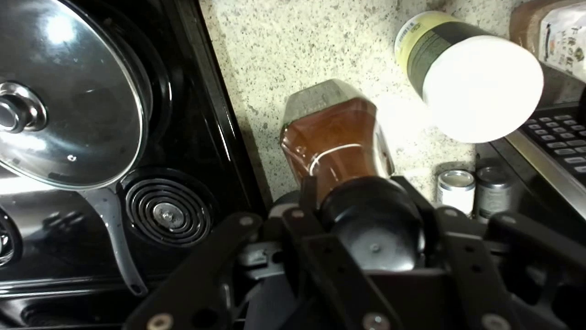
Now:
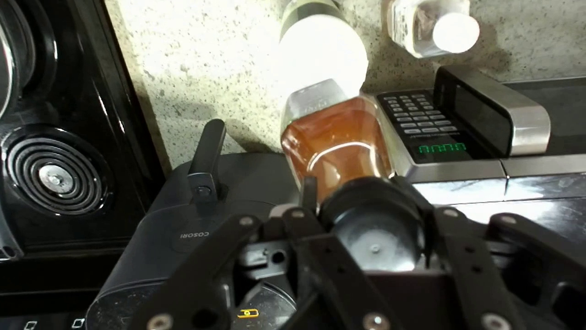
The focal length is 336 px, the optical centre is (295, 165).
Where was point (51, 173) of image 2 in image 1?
[163, 210]
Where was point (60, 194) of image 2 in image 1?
[171, 229]
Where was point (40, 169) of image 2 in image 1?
[154, 207]
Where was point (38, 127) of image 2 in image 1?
[151, 168]
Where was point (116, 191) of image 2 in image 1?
hidden
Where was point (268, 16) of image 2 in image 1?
[380, 41]
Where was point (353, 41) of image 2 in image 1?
[535, 82]
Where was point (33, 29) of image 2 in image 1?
[151, 78]
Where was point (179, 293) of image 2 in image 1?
on the gripper
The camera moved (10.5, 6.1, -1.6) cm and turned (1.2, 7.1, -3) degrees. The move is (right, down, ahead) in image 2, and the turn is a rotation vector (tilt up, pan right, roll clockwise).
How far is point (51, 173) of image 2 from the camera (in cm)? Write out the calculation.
Same point in image 1: (163, 210)
Lens distortion: small
Corrected for the turn = (163, 210) rotated by (-1.2, -7.1, 3) degrees = (109, 212)
Parallax in x = 109 - 51 = 58 px
Pixels from centre = 109 - 295 = -186 px
Depth = (focal length · move right - pixels from centre · move ahead) / parallax = (336 · 10.5 - (-186) · (-1.6)) / 58 = (3528 - 297.6) / 58 = 3230.4 / 58 = 55.7 cm
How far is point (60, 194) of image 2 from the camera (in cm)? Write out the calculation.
Same point in image 1: (171, 229)
Lens distortion: small
Corrected for the turn = (171, 229) rotated by (-1.2, -7.1, 3) degrees = (117, 232)
Parallax in x = 117 - 60 = 57 px
Pixels from centre = 117 - 295 = -178 px
Depth = (focal length · move right - pixels from centre · move ahead) / parallax = (336 · 10.5 - (-178) · (-1.6)) / 57 = (3528 - 284.8) / 57 = 3243.2 / 57 = 56.9 cm
